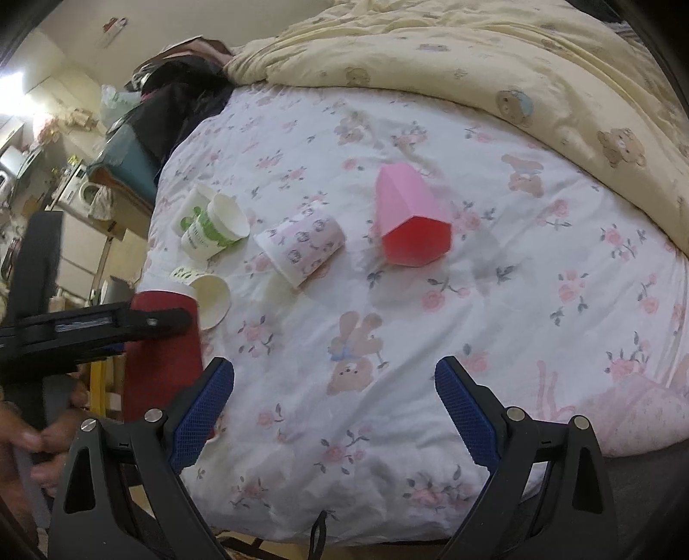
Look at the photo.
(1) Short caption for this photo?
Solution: Cups on a floral bed sheet
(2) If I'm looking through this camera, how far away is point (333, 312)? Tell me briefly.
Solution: The camera sees point (333, 312) at a depth of 25.8 cm.
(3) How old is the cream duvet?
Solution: I can't tell the duvet's age from a photo.
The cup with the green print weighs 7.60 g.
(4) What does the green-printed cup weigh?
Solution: The green-printed cup weighs 7.60 g.
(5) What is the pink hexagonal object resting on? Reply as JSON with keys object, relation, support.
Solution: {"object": "pink hexagonal object", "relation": "on", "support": "white floral sheet"}
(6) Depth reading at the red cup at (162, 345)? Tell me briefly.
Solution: The distance between the lens and the red cup at (162, 345) is 16.4 cm.
